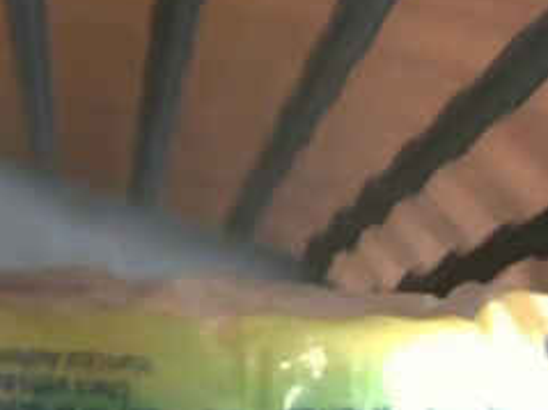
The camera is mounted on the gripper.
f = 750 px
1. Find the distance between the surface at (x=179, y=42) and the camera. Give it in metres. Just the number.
0.173
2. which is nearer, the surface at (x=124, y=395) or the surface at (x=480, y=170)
surface at (x=124, y=395)
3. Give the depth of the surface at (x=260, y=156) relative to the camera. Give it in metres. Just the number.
0.212
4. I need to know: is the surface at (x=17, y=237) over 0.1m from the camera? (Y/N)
Y
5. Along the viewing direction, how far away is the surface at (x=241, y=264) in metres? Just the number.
0.275
